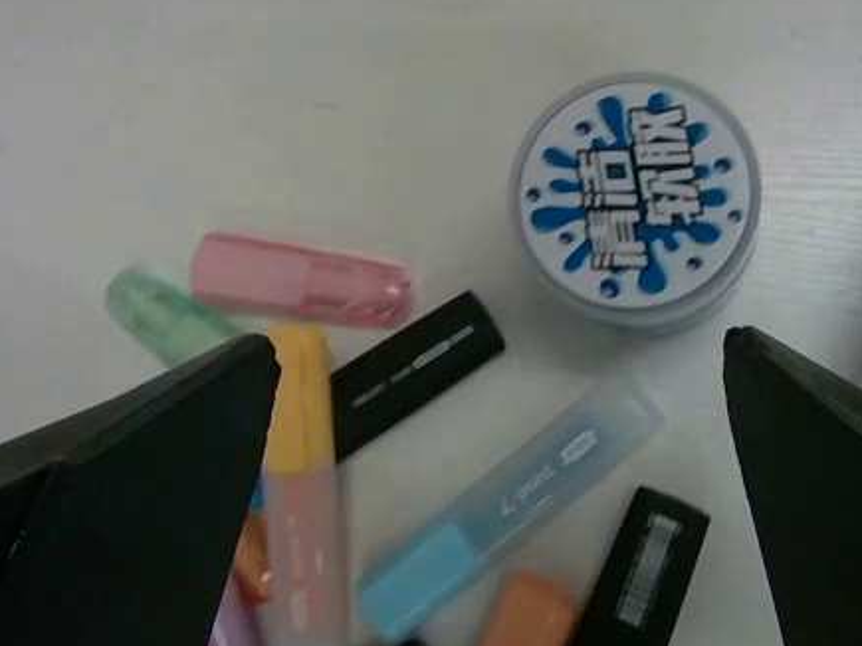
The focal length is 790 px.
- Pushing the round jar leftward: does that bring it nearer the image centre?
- Yes
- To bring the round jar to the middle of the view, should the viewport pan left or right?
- Right
